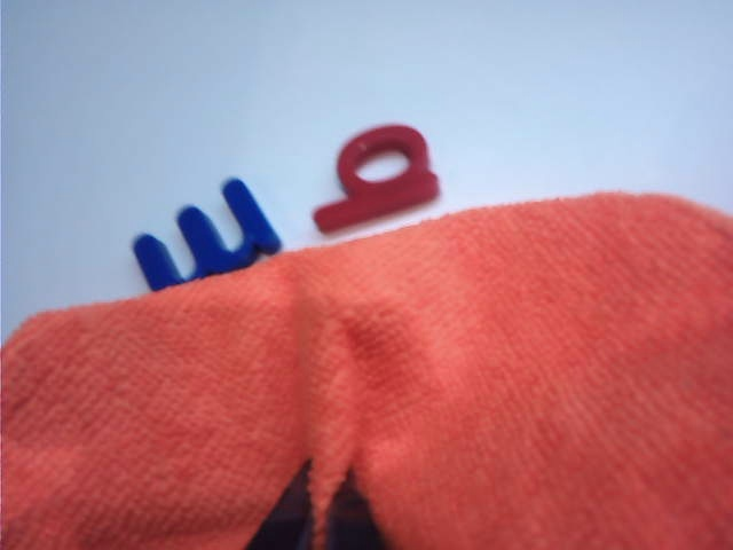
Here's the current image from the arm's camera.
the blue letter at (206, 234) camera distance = 13 cm.
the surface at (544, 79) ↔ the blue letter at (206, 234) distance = 9 cm.
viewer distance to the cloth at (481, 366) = 11 cm.
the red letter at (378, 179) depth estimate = 13 cm.
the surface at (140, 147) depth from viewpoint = 14 cm.
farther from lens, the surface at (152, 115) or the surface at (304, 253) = The surface at (152, 115).
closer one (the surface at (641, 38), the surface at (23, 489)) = The surface at (23, 489).
